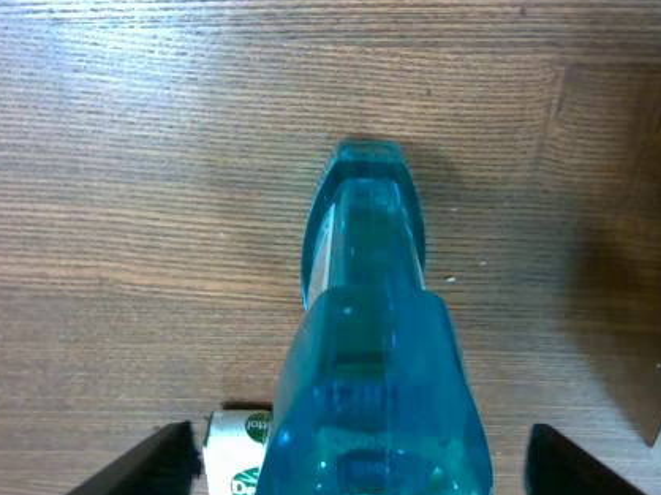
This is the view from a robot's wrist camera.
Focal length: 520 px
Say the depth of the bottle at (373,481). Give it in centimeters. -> 6.5
